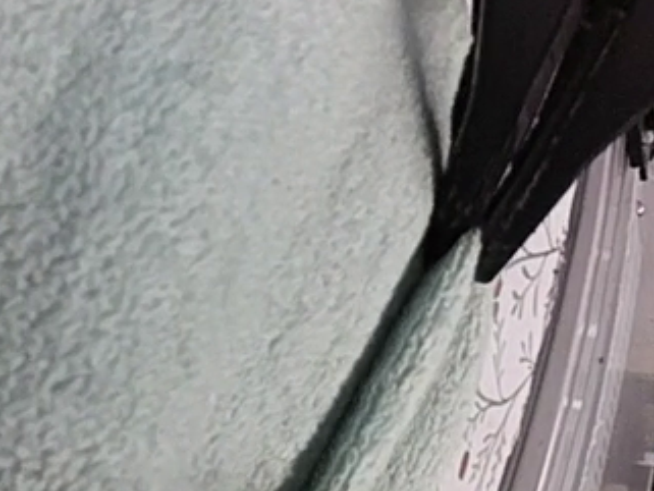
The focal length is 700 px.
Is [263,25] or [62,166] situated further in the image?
[263,25]

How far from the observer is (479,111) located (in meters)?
0.115

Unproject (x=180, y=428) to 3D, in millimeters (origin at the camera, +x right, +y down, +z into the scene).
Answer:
(-16, 21, 75)

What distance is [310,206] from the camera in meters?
0.094

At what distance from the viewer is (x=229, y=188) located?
0.262 ft

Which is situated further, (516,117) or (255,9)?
(516,117)

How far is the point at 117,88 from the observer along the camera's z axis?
65 millimetres

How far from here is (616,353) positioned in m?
0.369

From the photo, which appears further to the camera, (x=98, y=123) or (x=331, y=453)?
(x=331, y=453)

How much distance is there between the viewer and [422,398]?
0.372 feet

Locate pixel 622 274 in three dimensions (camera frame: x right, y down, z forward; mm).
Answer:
(171, 18, 379)

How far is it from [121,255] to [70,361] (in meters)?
0.012

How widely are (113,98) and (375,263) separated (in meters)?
0.056

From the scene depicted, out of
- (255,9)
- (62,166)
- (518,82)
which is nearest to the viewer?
(62,166)

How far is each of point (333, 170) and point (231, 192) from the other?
0.072ft

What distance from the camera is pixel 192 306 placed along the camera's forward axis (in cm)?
7.6

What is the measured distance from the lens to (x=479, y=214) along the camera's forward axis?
0.126 meters

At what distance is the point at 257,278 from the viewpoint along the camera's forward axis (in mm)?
85

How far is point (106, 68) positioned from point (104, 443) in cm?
3.7

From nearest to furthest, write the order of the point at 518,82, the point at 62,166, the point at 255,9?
1. the point at 62,166
2. the point at 255,9
3. the point at 518,82

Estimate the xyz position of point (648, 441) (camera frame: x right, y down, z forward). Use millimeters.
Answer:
(312, 191, 608)

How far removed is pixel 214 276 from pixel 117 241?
1.5 cm

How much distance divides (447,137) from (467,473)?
10.3 cm
